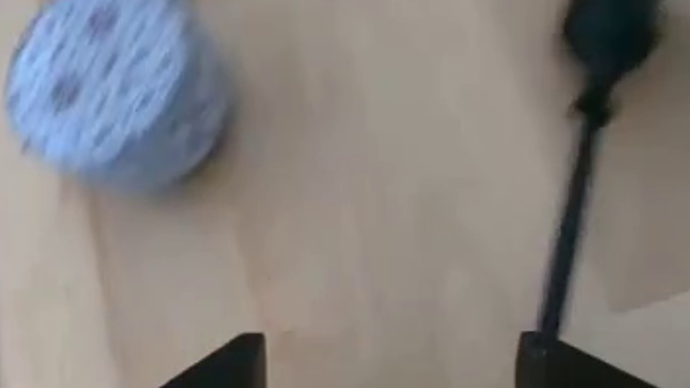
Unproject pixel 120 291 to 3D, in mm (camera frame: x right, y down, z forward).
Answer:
(-74, 32, 205)

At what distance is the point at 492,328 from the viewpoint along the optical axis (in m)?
0.17

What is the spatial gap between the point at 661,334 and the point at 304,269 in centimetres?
9.7

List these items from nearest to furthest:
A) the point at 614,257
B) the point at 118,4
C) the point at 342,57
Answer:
the point at 614,257, the point at 118,4, the point at 342,57

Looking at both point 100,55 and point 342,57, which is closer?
point 100,55

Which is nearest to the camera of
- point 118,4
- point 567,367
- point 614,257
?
point 567,367

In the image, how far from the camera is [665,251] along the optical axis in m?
0.16

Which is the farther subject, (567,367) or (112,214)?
(112,214)

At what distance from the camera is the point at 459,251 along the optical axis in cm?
17.7

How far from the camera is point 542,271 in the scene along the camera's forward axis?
0.553ft

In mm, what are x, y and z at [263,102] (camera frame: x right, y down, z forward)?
(-27, -30, 212)

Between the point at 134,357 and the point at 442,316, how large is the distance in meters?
0.10

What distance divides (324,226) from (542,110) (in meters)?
0.07

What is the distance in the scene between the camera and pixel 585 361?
9.0 centimetres

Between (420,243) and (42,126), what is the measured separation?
11.4 centimetres

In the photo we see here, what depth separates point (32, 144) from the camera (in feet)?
0.59

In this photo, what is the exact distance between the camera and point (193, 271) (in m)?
0.20

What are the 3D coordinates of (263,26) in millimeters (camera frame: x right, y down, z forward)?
(-28, -57, 222)

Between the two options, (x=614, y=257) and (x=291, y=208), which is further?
(x=291, y=208)

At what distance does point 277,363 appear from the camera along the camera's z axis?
0.18m

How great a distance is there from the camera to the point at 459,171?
185 millimetres
